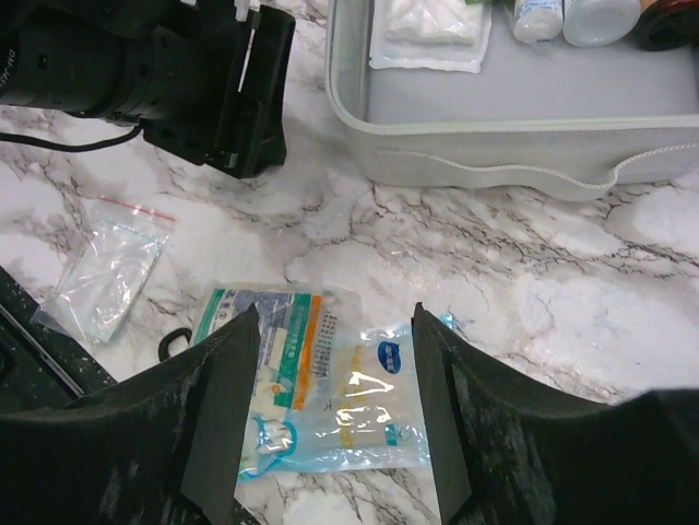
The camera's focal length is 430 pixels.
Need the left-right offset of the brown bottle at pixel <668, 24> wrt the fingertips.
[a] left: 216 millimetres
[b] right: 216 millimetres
[b] right: 216 millimetres
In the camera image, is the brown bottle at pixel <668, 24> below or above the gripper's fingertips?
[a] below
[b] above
[b] above
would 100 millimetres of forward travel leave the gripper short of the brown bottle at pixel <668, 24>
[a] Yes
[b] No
[a] Yes
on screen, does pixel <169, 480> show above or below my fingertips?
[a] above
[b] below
[b] below
